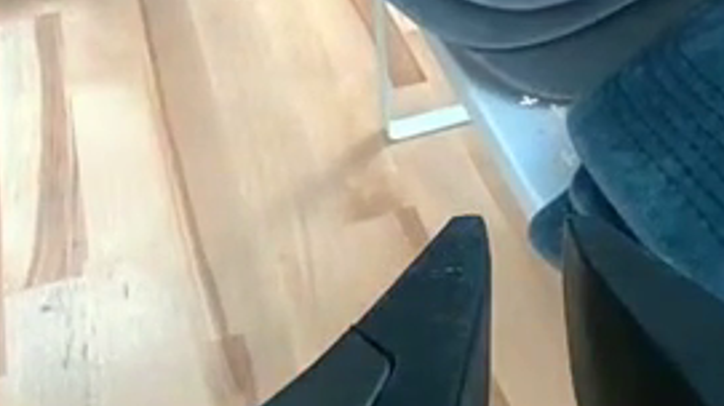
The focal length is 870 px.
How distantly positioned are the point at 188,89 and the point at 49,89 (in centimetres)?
8.9

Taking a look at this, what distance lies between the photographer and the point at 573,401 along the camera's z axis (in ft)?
1.385

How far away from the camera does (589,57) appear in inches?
12.42

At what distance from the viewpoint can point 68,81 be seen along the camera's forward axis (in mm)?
590

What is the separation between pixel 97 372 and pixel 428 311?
1.315 feet

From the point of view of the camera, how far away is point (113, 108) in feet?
1.871

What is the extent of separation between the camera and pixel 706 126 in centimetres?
21.1

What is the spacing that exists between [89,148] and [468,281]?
1.629ft

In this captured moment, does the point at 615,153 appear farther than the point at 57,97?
No

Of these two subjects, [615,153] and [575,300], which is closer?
[575,300]

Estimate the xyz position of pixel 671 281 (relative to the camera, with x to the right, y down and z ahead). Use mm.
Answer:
(31, 8, 84)

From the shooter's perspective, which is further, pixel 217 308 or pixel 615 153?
pixel 217 308

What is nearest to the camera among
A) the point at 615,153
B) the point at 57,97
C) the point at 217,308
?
the point at 615,153

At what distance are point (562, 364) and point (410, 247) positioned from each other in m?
0.107

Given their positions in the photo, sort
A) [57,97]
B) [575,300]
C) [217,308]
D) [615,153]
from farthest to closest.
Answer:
[57,97] → [217,308] → [615,153] → [575,300]

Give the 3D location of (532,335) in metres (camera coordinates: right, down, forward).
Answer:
(0.089, 0.067, 0.449)

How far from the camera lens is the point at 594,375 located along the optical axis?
0.299 ft

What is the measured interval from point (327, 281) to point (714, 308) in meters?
0.404

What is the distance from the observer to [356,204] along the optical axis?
20.05 inches

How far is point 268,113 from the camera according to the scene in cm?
56.2

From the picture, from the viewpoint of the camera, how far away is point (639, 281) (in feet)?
0.275

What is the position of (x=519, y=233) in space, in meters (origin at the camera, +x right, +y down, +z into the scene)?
(0.090, 0.017, 0.491)

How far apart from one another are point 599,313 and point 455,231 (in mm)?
20
